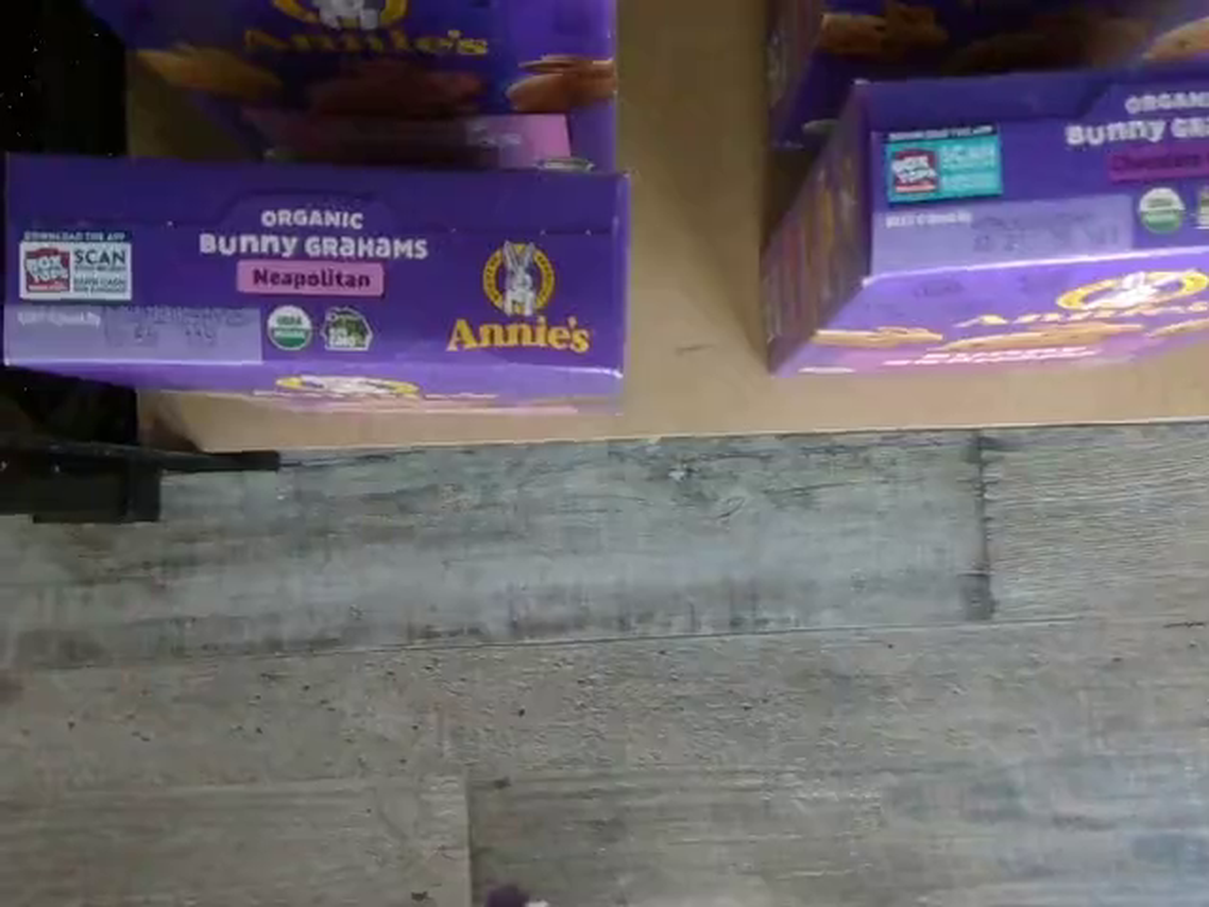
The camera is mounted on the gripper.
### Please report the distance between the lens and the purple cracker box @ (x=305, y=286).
About 9.8 inches

